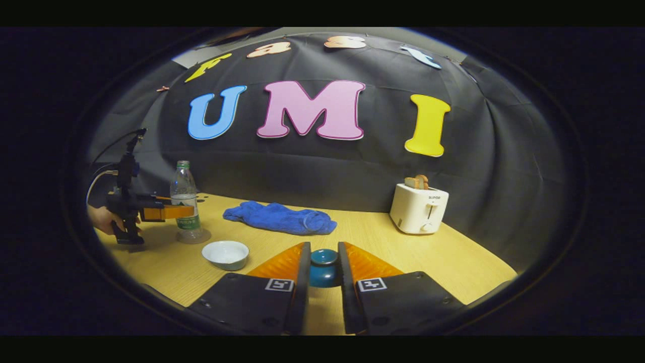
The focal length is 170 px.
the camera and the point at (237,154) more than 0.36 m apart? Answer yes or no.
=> yes
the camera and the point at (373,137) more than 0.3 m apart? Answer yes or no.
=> yes
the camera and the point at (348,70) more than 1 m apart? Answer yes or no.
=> no
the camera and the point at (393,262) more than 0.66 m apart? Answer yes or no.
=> no
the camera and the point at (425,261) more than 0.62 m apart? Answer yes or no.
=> no
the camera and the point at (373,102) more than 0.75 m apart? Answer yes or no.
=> no
